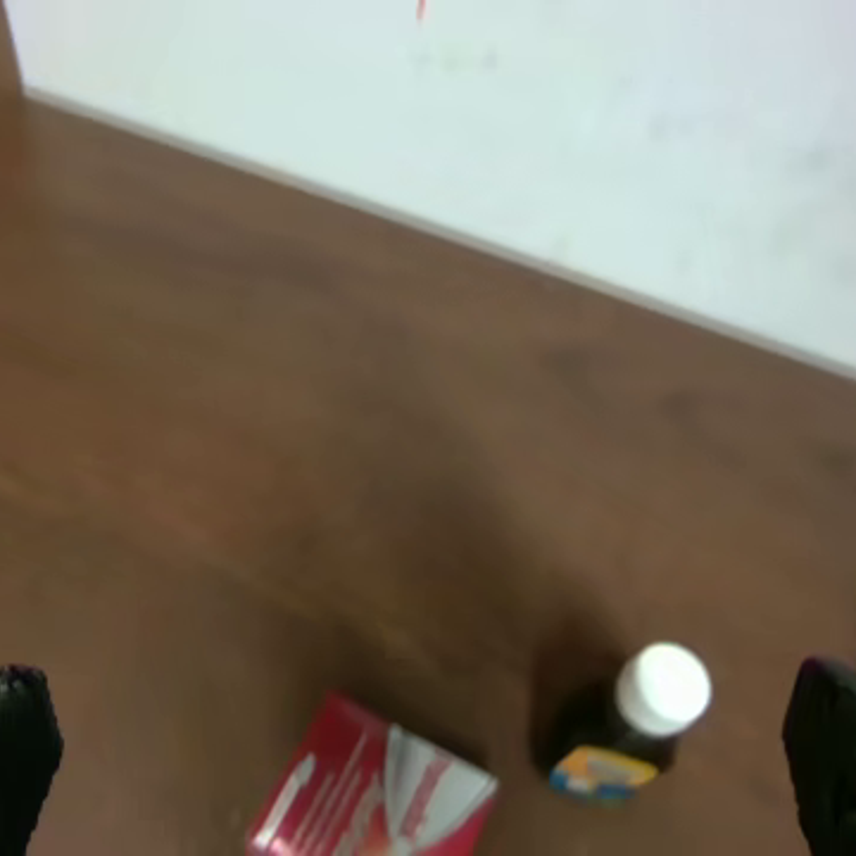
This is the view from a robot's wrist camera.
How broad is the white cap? 4 cm
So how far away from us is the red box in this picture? 33 cm
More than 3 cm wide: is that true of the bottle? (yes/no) yes
